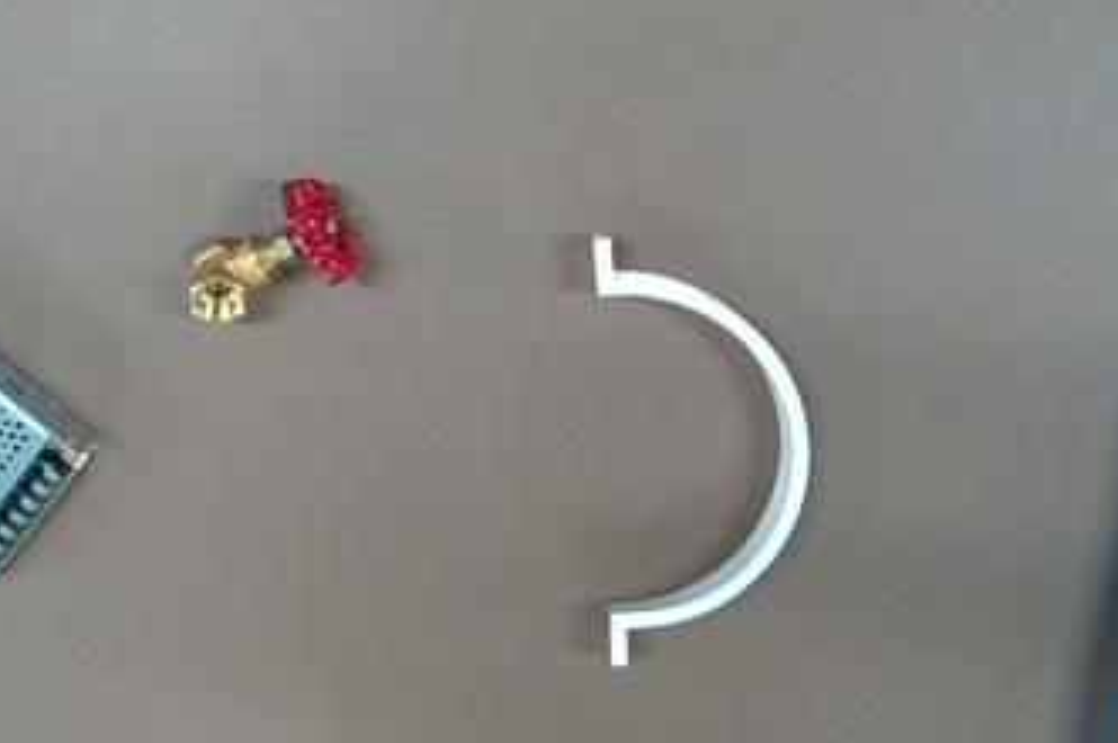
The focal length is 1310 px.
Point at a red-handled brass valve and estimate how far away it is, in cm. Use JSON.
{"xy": [315, 238], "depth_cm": 56.6}
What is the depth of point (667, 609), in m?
0.599
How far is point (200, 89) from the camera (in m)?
0.605
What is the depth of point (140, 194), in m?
0.614
